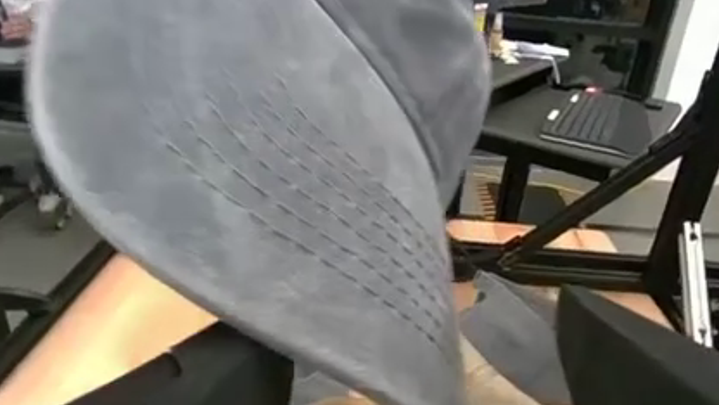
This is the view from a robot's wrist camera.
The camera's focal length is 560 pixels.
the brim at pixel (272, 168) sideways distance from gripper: 1.0 inches to the left
